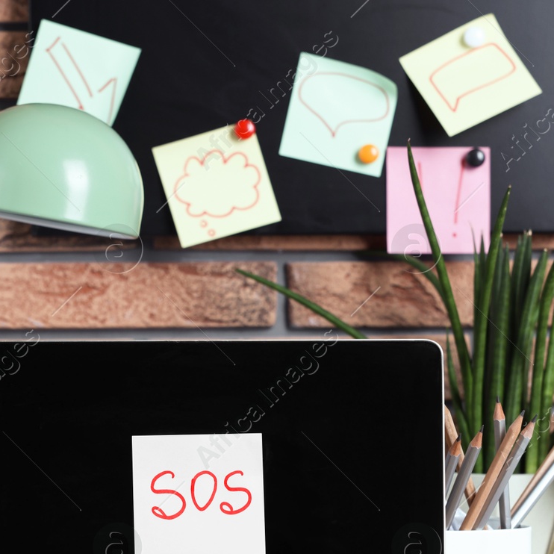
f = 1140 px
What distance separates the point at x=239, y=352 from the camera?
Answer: 69.1 cm
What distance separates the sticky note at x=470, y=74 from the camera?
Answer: 88.1 cm
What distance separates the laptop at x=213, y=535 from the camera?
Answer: 67.3 cm
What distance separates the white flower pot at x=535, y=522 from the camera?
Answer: 81.8 cm
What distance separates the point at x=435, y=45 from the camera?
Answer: 88.0 cm
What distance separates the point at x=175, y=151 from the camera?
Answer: 88.0 cm
